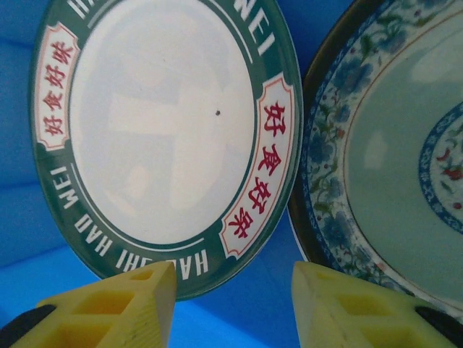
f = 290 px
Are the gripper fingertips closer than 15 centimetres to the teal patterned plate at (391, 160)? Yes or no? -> yes
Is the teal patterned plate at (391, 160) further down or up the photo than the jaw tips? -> up
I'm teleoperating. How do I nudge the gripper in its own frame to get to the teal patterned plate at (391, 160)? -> right 5.8 centimetres, up 3.0 centimetres, forward 2.7 centimetres
